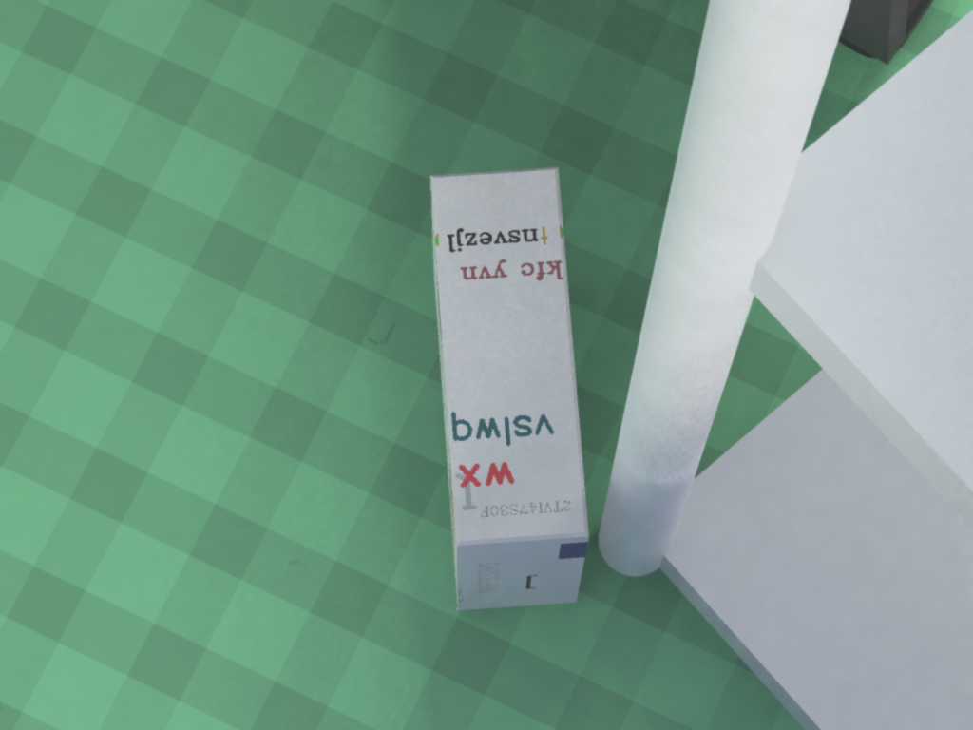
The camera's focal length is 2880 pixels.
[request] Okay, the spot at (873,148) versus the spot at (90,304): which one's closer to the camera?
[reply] spot at (873,148)
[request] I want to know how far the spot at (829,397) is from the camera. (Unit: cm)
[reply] 68.2
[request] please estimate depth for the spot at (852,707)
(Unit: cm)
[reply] 66.2
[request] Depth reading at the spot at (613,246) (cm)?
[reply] 70.7
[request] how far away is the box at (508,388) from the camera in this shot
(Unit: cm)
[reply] 61.9
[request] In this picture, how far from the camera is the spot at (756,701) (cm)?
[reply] 67.7
